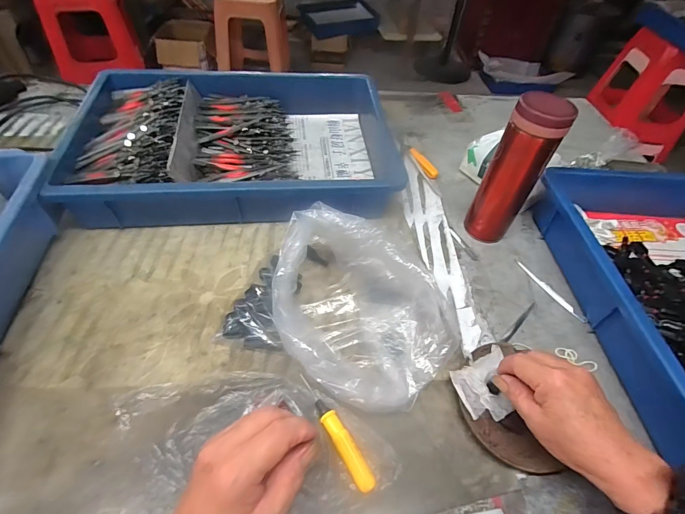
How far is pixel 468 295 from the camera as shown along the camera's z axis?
1.440 feet

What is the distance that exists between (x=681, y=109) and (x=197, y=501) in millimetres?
2371

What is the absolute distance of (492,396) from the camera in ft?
1.152

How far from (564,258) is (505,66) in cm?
213.4

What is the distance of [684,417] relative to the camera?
0.297 m

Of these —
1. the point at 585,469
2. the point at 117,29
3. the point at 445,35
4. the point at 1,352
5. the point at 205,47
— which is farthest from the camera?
the point at 445,35

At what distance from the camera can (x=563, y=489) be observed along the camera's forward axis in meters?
0.313

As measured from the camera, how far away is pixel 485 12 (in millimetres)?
2163

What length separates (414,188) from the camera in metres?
0.549

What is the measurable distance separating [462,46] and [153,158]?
2.443 m

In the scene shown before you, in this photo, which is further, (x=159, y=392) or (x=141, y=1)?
(x=141, y=1)

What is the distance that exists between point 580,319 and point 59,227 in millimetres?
635

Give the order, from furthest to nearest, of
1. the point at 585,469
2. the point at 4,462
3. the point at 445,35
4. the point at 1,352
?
the point at 445,35
the point at 1,352
the point at 4,462
the point at 585,469

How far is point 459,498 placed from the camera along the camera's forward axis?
300 mm

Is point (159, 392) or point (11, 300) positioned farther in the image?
point (11, 300)

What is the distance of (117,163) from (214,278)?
177 millimetres

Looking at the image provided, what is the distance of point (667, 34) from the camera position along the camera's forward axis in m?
1.506

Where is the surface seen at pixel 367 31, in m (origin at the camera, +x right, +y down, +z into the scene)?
(0.162, -1.442, 2.292)

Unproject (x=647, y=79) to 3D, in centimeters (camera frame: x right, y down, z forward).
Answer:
(131.6, -76.6, 154.4)

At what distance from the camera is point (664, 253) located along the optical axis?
1.668ft

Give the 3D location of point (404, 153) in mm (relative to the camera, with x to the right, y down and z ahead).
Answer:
(106, -177, 615)

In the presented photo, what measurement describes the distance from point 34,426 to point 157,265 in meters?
0.187

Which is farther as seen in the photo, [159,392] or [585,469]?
[159,392]
